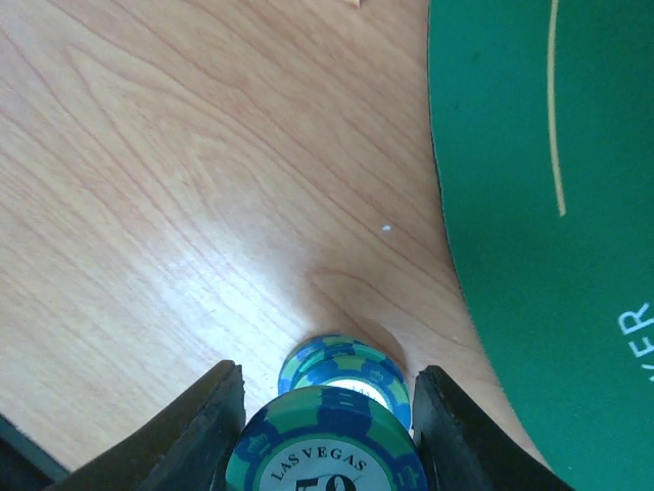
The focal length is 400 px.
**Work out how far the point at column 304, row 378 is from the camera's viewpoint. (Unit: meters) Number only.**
0.128

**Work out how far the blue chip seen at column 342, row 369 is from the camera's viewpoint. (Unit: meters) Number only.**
0.126

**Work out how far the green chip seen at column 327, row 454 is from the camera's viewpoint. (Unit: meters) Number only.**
0.075

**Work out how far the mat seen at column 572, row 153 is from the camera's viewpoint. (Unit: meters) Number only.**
0.122

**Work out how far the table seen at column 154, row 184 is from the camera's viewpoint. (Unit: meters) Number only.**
0.136

